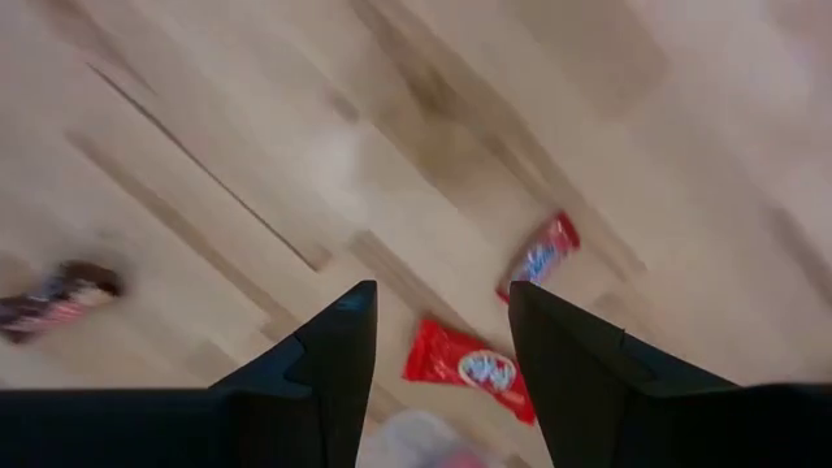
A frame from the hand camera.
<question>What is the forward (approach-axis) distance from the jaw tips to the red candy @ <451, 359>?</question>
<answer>4.5 in</answer>
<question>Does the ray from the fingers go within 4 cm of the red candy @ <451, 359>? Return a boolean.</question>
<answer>false</answer>
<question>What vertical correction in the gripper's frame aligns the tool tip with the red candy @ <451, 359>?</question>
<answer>down 4.0 in</answer>
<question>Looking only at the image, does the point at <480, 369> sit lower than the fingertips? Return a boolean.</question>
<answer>true</answer>
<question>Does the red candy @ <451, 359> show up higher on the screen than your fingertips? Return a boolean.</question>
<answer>false</answer>
